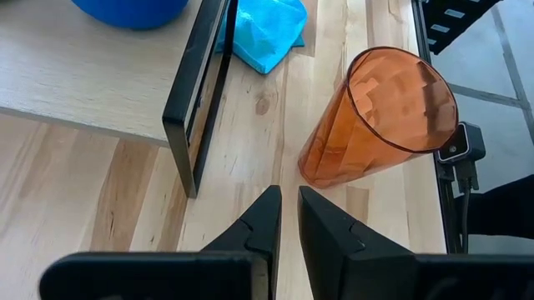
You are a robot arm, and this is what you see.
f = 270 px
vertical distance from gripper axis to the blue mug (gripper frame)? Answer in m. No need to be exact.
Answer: 0.08 up
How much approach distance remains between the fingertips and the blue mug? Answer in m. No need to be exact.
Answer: 0.09
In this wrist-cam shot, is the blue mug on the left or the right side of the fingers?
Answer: left
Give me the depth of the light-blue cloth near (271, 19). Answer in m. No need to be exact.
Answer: 0.40
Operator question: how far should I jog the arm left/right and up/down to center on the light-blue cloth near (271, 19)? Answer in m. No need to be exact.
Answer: 0.01 left, 0.10 up
